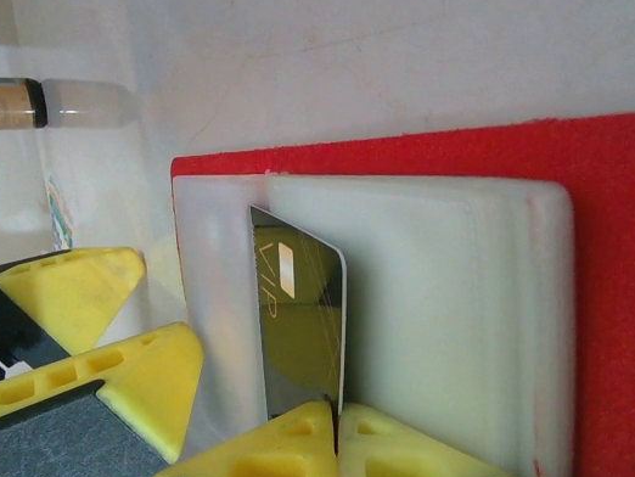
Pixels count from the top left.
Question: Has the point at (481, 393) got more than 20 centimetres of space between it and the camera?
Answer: No.

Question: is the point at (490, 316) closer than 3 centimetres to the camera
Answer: No.

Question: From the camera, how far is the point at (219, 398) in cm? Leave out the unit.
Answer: 17.4

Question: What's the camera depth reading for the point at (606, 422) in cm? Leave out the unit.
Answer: 5.9

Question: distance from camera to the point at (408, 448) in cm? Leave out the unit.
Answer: 7.2

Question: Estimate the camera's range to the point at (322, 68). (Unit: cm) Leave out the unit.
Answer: 9.9

